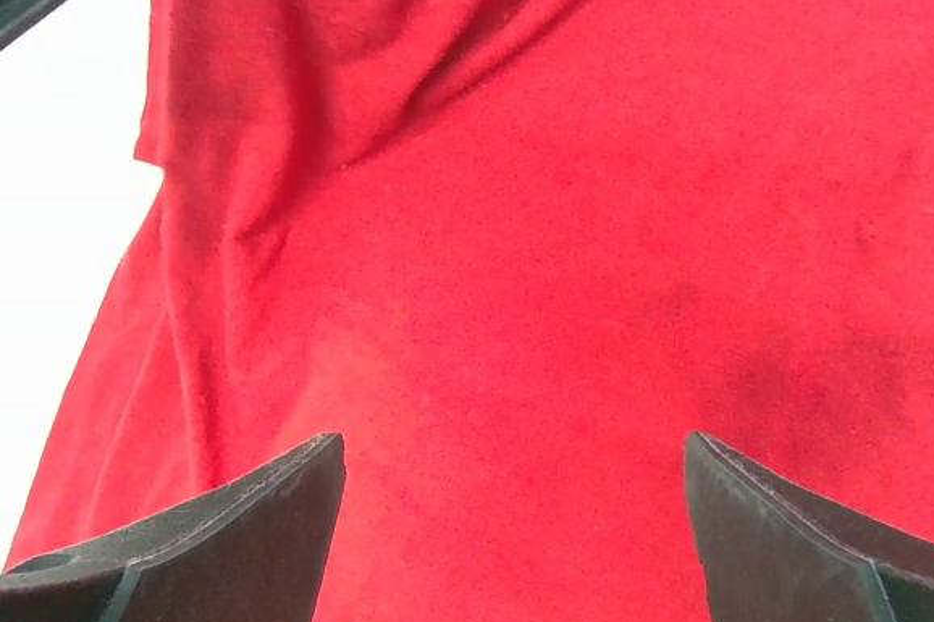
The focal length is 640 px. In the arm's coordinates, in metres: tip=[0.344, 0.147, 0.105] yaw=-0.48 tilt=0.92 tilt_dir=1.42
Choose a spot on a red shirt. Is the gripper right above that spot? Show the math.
Red shirt: pixel (511, 230)
Spot straight below the gripper: (611, 416)
Offset right in the image ≈ -0.039 m
Offset up in the image ≈ 0.069 m
Image right, in the arm's axes = (cos(yaw), sin(yaw)) = (cos(-0.48), sin(-0.48)) = (0.887, -0.462)
Image up, in the arm's axes = (-sin(yaw), cos(yaw)) = (0.462, 0.887)
Move = offset right × image right + offset up × image up = -0.039 × (0.887, -0.462) + 0.069 × (0.462, 0.887) = (-0.003, 0.079) m
Target = tip + move = (0.344, 0.147) + (-0.003, 0.079) = (0.341, 0.226) m
Length of the move = √((-0.003)² + 0.079²) = 0.079 m
Lined up (within 0.02 m)? 0.079 ≥ 0.02, so no
